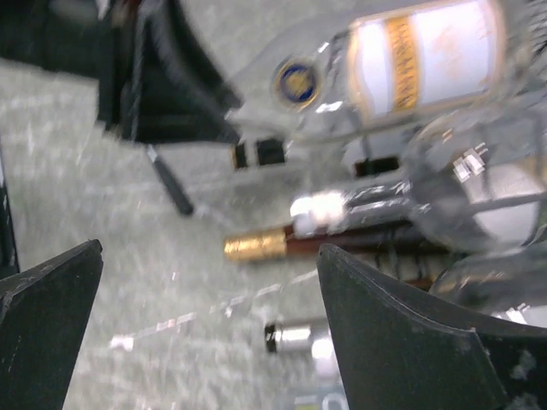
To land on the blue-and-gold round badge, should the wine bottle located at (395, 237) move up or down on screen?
up

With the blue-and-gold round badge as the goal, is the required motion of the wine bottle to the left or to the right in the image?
left

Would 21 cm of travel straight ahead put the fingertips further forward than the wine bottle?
yes

